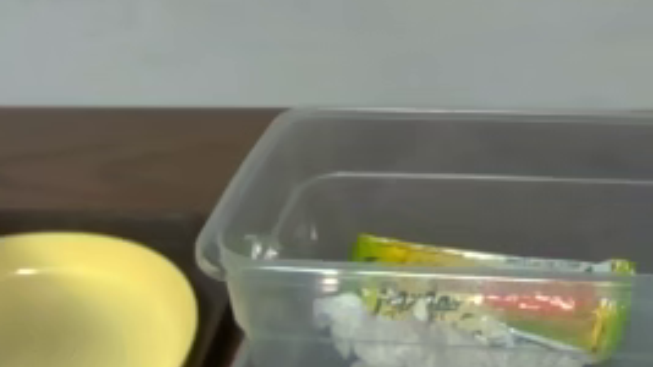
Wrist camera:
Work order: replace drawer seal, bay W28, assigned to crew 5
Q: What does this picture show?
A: A clear plastic tub holding a colourful packet and some whitish crumpled material sits on a dark brown surface, with a pale yellow round dish to its left.
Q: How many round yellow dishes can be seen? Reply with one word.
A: One
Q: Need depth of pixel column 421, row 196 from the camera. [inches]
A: Its depth is about 14.6in.
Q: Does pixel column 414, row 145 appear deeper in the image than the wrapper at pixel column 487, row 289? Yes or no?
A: yes
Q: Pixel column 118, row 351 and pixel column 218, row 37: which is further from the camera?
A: Pixel column 218, row 37 is more distant.
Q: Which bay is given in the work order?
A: The work order gives bay W28.
